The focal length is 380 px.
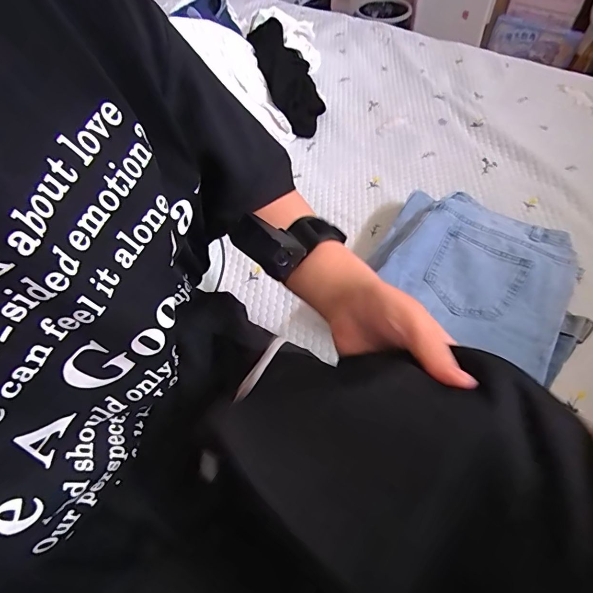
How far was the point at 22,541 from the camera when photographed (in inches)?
10.06

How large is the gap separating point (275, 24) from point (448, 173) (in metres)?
0.517

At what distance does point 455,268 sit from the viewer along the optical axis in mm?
540

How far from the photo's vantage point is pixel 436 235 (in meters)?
0.569

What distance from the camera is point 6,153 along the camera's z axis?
17.8 cm

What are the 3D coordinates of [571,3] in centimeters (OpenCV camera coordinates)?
(102.0, -108.5, 141.7)

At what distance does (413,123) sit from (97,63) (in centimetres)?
78.9

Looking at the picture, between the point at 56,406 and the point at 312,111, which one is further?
the point at 312,111

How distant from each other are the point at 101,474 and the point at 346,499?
0.598 feet

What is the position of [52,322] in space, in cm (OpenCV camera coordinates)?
(-13.9, 1.5, 21.9)

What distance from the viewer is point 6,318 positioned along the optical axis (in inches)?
7.86

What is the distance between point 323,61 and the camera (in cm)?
97.5

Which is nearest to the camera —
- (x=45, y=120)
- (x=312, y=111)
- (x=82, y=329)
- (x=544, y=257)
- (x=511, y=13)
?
(x=45, y=120)

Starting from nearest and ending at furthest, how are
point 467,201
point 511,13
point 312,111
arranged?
point 467,201 < point 312,111 < point 511,13

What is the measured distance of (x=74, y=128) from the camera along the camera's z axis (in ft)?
0.662

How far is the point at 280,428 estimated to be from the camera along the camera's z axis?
0.230 meters

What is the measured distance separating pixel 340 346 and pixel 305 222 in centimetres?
11.9

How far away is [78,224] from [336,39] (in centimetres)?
114.2

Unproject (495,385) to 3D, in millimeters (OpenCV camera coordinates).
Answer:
(110, 49, 212)

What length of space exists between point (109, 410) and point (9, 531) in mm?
87

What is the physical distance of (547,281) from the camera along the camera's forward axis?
51.9 centimetres

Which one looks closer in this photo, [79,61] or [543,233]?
[79,61]

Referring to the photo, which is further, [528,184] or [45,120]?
[528,184]
